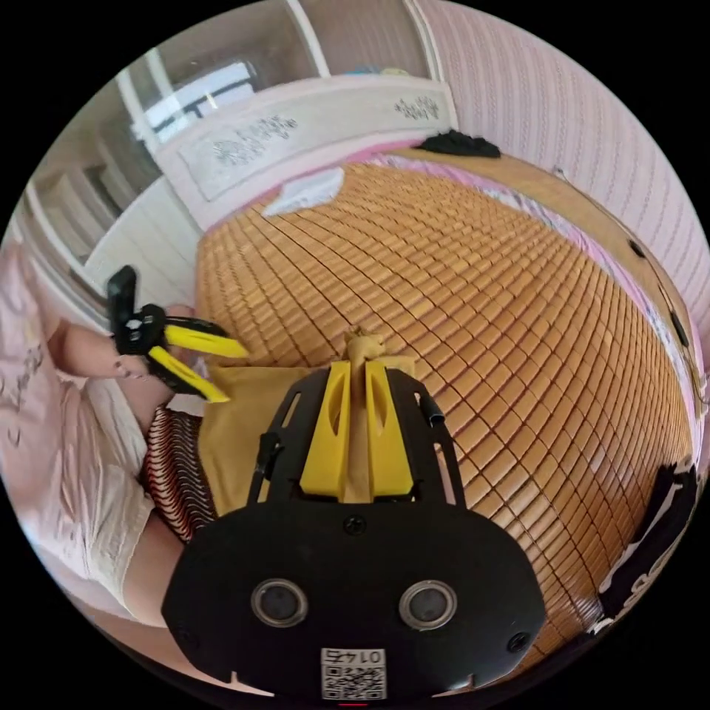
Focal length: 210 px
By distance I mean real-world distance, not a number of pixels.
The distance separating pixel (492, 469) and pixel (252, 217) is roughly 0.89m.
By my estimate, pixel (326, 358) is 0.26m from the camera.
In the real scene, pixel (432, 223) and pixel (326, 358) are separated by 0.36m, point to point.
